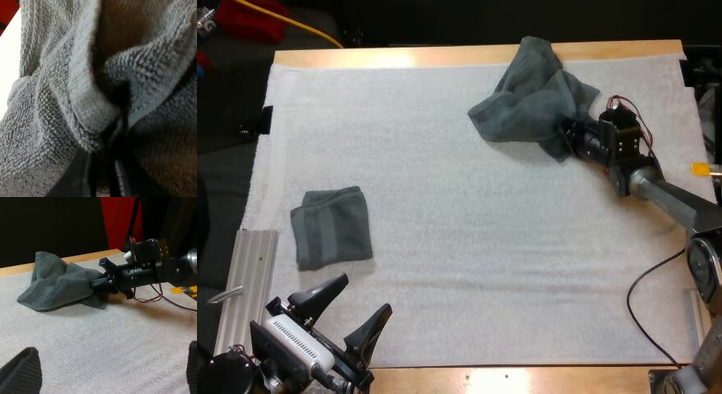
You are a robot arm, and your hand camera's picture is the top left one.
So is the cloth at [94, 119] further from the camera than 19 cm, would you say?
no
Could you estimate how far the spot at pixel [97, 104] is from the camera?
about 10 cm
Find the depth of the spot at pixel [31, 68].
about 19 cm
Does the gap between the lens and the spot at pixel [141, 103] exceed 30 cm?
no
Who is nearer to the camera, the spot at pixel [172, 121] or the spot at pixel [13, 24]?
the spot at pixel [172, 121]
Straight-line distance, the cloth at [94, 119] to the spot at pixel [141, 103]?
about 2 cm
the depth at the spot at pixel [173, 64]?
about 10 cm
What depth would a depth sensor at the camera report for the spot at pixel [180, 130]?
about 11 cm
